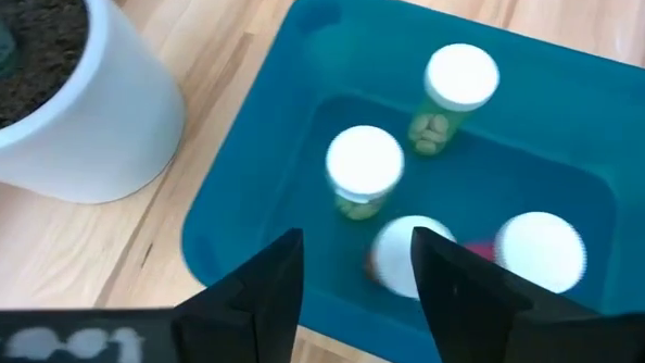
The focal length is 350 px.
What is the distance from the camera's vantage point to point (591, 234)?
172 millimetres

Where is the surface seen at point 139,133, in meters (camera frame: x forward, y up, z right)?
(0.169, 0.023, -0.087)

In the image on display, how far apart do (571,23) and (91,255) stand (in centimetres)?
30.5

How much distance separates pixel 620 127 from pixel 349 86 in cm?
12.8

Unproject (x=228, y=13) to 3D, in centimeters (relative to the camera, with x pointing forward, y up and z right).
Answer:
(22.6, 10.8, -6.0)

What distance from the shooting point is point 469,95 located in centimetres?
13.1

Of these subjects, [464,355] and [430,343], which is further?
[430,343]

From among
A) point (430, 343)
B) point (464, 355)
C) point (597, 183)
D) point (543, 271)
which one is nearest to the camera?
point (464, 355)

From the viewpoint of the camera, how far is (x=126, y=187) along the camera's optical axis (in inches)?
7.34

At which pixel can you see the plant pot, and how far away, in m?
(83, 103), 0.135 m

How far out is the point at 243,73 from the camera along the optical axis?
0.213 metres

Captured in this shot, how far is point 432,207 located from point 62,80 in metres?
0.171

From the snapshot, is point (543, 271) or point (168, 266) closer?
point (543, 271)

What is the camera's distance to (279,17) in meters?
0.223

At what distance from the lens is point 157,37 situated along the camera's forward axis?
8.83 inches

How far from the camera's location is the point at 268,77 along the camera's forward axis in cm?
13.8

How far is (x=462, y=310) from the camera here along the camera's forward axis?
0.241 ft

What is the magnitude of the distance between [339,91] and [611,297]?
0.562 ft
